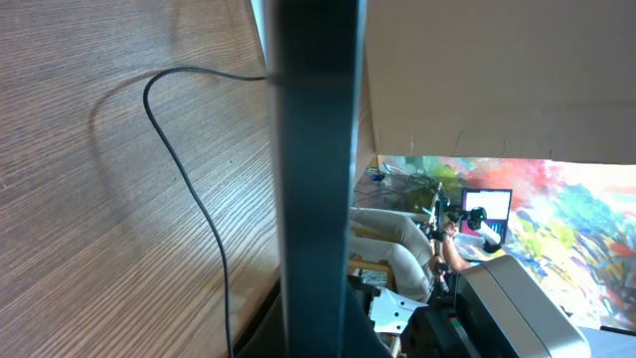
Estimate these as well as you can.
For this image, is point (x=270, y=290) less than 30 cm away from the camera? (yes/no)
No
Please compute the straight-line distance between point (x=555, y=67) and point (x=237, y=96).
65 cm
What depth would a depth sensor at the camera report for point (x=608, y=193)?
210 cm
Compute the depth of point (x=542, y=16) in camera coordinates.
63 cm
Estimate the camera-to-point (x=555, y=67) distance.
66 cm
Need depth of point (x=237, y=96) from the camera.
43 cm
